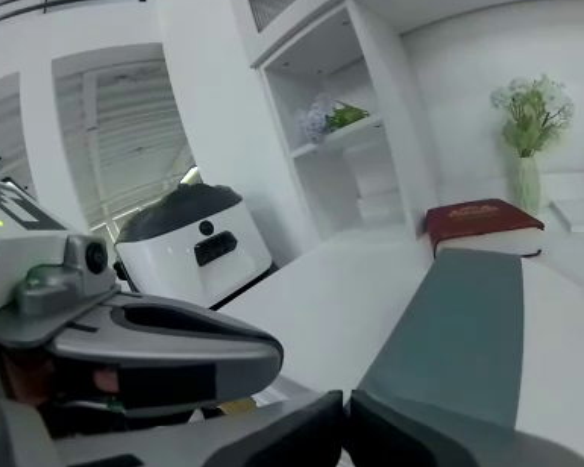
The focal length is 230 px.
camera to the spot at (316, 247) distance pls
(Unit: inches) 25.3 in
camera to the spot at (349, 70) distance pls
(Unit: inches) 24.7 in
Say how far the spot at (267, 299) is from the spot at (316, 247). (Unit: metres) 0.258 m
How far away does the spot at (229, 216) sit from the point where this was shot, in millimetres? 909 mm
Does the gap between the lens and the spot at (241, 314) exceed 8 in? Yes
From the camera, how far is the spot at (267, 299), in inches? 16.9 in
